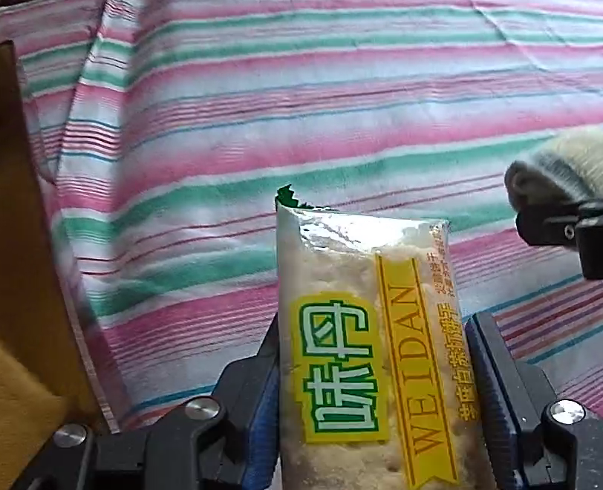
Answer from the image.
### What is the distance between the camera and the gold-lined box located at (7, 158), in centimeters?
23.5 cm

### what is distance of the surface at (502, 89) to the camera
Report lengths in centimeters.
29.6 cm

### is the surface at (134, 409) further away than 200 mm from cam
nope

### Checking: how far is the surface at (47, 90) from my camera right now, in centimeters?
27.5 cm

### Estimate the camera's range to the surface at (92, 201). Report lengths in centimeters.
22.6 cm

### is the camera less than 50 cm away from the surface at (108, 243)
yep

